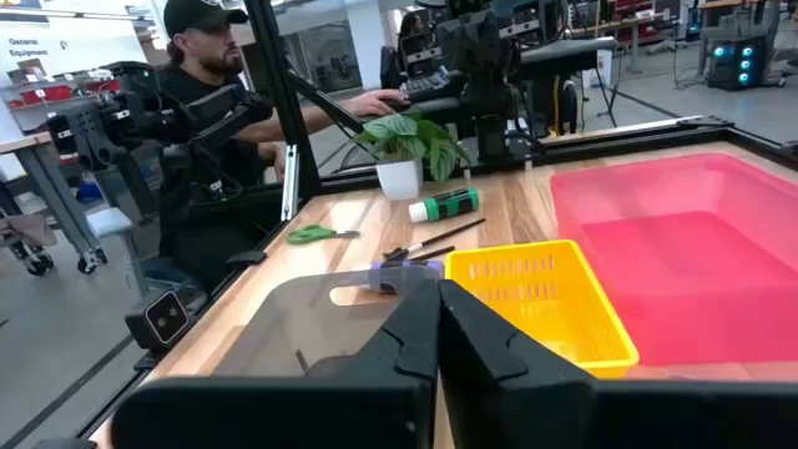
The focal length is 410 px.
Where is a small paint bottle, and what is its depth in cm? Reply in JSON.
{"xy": [447, 205], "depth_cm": 57.9}
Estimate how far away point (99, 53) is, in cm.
377.5
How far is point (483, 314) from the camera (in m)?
0.081
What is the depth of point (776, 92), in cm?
364.6
